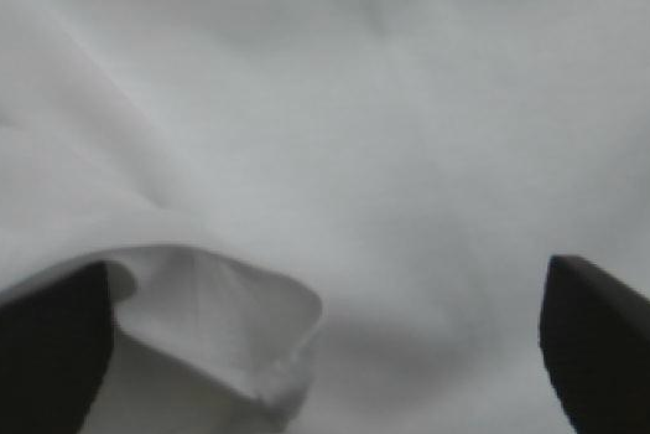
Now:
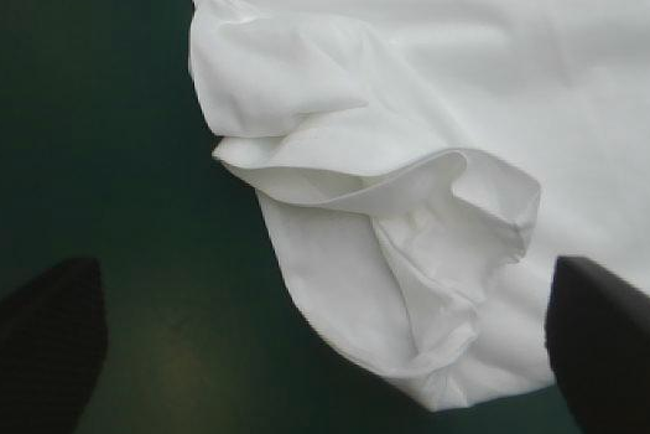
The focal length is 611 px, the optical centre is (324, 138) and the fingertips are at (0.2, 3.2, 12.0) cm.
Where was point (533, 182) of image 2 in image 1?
[307, 299]
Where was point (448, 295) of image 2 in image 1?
out of view
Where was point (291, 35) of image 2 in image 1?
out of view
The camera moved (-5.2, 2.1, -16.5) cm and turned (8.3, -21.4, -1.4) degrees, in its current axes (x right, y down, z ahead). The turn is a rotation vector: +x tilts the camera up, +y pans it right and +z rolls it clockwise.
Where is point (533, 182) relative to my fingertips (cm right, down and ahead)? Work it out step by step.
In image 1: (307, 299)
Lens distortion: small
With the camera's turn undone = (307, 299) rotated by (-8.3, 21.4, 1.4) degrees = (544, 415)
Parallax in y = 415 − 182 = 233 px
Pixels from centre = 415 − 138 = 277 px
Depth = (focal length × move down − pixels from centre × move ahead) / parallax = (611 × 2.1 − 277 × (-16.5)) / 233 = (1283.1 − (-4570.5)) / 233 = 5853.6 / 233 = 25.1 cm
Right of the camera = (x − centre x) × depth / focal length = (533 − 324) × 25.1 / 611 = 8.6 cm
Down from the camera = (y − centre y) × depth / focal length = (182 − 138) × 25.1 / 611 = 1.8 cm
From the fingertips = (right, down, depth) − fingertips = (8.6, 1.8, 25.1) − (0.2, 3.2, 12.0) = (8.4, -1.4, 13.1) cm
Between the fingers? no
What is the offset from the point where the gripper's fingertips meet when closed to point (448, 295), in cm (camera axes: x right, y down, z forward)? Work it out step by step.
In image 1: out of view, so can't triangulate
Estimated depth ≈ 27.1 cm
Right of the camera = (x − centre x) × depth / focal length = (448 − 324) × 27.1 / 611 = 5.5 cm
Down from the camera = (y − centre y) × depth / focal length = (295 − 138) × 27.1 / 611 = 7.0 cm
From the fingertips = (right, down, depth) − fingertips = (5.5, 7.0, 27.1) − (0.2, 3.2, 12.0) = (5.3, 3.8, 15.1) cm
Between the fingers? no
